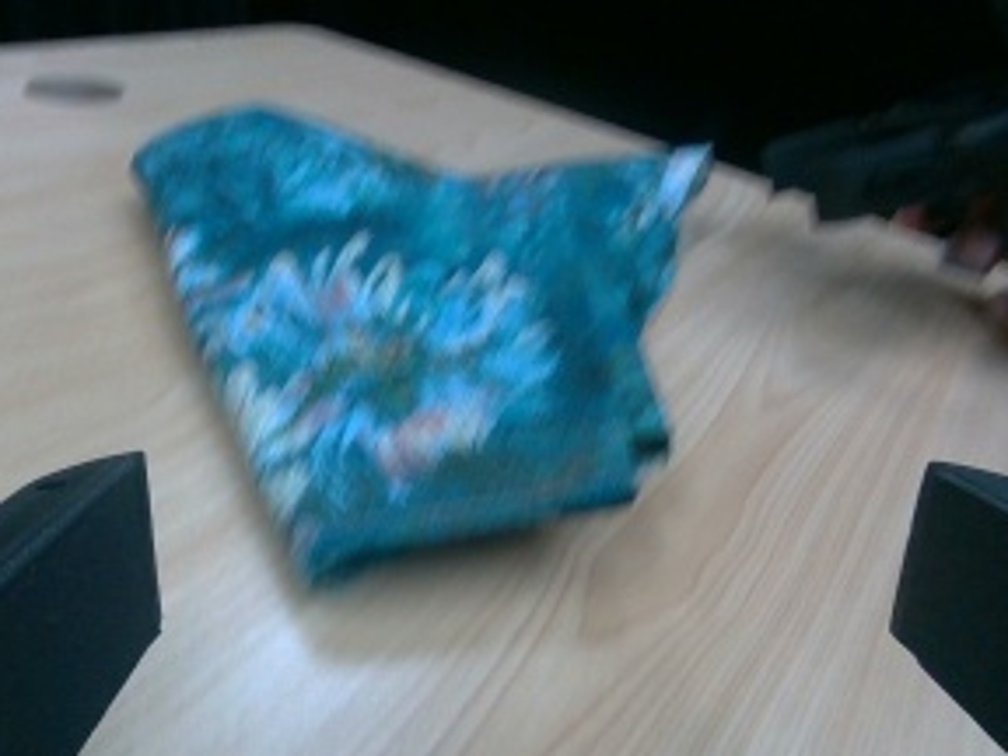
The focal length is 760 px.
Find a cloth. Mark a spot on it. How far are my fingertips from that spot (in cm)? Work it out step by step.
Where the fingertips would meet: pixel (513, 460), depth ≈ 11.2 cm
Cloth: pixel (421, 302), depth ≈ 22.0 cm
Forward = object depth - fingertip depth = 22.0 - 11.2 = 10.8 cm
Right of the fingertips ≈ -1.6 cm
Down from the fingertips ≈ -3.9 cm
Total distance = √(forward² + right² + down²) = √(10.8² + (-1.6)² + (-3.9)²) = 11.6 cm
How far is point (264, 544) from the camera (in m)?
0.168
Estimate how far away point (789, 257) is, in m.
0.356
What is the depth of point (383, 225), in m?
0.249
